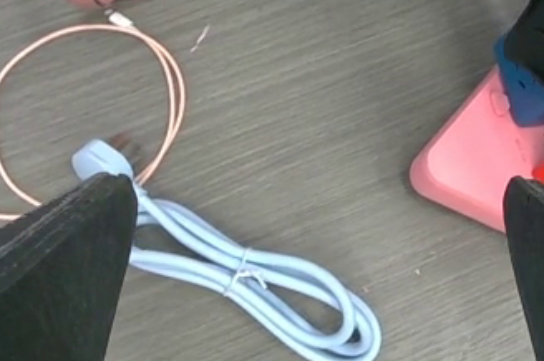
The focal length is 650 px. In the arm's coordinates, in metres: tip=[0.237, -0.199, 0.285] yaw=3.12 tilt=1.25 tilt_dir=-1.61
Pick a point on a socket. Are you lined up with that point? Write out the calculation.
Socket: pixel (466, 168)
Spot straight below the gripper: (300, 303)
Offset right in the picture ≈ 0.097 m
Offset up in the picture ≈ 0.074 m
Picture right, in the arm's axes = (cos(yaw), sin(yaw)) = (cos(3.12), sin(3.12)) = (-1.000, 0.022)
Picture up, in the arm's axes = (-sin(yaw), cos(yaw)) = (-0.022, -1.000)
Move = offset right × picture right + offset up × picture up = 0.097 × (-1.000, 0.022) + 0.074 × (-0.022, -1.000) = (-0.099, -0.072) m
New position = tip + move = (0.237, -0.199) + (-0.099, -0.072) = (0.138, -0.271) m
Length of the move = √((-0.099)² + (-0.072)²) = 0.122 m
Lined up (within 0.02 m)? 0.122 ≥ 0.02, so no
